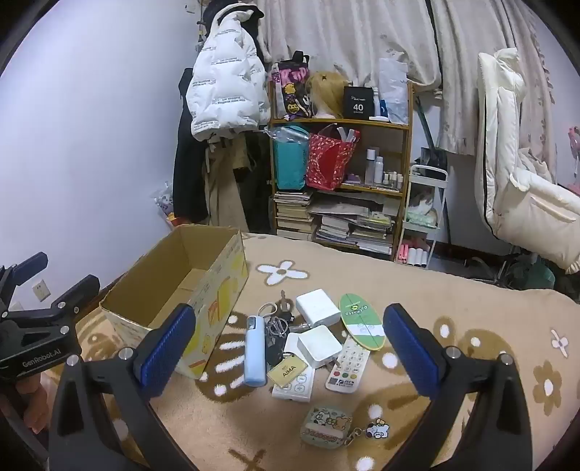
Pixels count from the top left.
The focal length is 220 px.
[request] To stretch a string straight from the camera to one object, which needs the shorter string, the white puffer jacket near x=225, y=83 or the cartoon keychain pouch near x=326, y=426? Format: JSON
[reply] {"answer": "the cartoon keychain pouch"}
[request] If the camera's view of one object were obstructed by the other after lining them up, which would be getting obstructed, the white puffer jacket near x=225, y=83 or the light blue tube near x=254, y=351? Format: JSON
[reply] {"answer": "the white puffer jacket"}
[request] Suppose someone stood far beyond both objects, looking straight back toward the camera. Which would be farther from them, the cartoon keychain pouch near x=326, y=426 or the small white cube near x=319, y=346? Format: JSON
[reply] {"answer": "the cartoon keychain pouch"}
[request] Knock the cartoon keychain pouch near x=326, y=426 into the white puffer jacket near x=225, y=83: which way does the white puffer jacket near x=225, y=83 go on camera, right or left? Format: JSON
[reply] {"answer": "left"}
